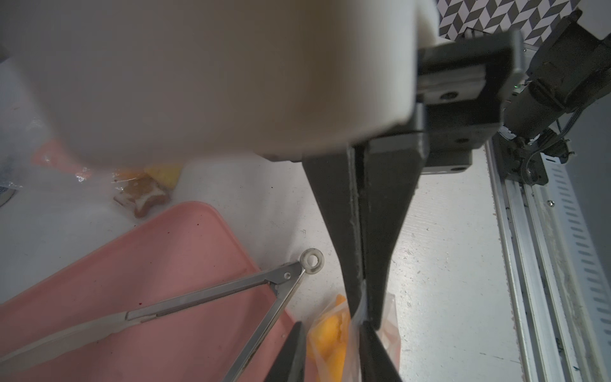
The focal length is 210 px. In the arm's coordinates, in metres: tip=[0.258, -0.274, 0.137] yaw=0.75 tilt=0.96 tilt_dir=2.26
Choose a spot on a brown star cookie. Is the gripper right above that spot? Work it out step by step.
Brown star cookie: at (145, 195)
Spot straight below the gripper: (308, 323)
Error right in the image ≈ -0.174 m
Error up in the image ≈ 0.111 m
Image right, in the arm's axes = (cos(yaw), sin(yaw)) = (cos(0.75), sin(0.75)) = (0.732, 0.682)
Image up, in the arm's axes = (-sin(yaw), cos(yaw)) = (-0.682, 0.732)
Move = error right · image right + error up · image up = -0.174 · (0.732, 0.682) + 0.111 · (-0.682, 0.732) = (-0.203, -0.037) m
New position = tip + move = (0.258, -0.274) + (-0.203, -0.037) = (0.055, -0.311) m
Distance to move = √((-0.203)² + (-0.037)²) = 0.206 m
Lined up (within 0.02 m)? 0.206 ≥ 0.02, so no
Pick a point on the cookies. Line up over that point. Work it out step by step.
Cookies: at (331, 331)
Spot straight below the gripper: (308, 323)
Error right in the image ≈ 0.018 m
Error up in the image ≈ -0.004 m
Image right, in the arm's axes = (cos(yaw), sin(yaw)) = (cos(0.75), sin(0.75)) = (0.732, 0.682)
Image up, in the arm's axes = (-sin(yaw), cos(yaw)) = (-0.682, 0.732)
Move = error right · image right + error up · image up = 0.018 · (0.732, 0.682) + (-0.004) · (-0.682, 0.732) = (0.016, 0.009) m
New position = tip + move = (0.258, -0.274) + (0.016, 0.009) = (0.274, -0.265) m
Distance to move = √(0.016² + 0.009²) = 0.018 m
Lined up before moving (within 0.02 m)? 0.018 < 0.02, so yes
